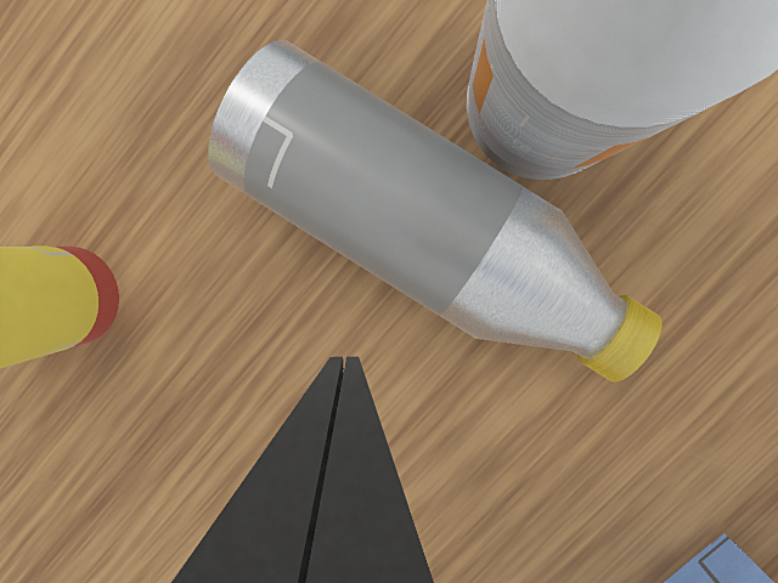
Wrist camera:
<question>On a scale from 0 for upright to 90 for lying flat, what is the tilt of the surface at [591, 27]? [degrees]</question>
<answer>Roughly 30°.</answer>
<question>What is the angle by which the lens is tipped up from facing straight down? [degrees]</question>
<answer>Roughly 7°.</answer>
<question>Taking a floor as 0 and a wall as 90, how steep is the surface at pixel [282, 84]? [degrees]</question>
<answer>Roughly 24°.</answer>
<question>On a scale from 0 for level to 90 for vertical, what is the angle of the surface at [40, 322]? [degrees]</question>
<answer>Roughly 90°.</answer>
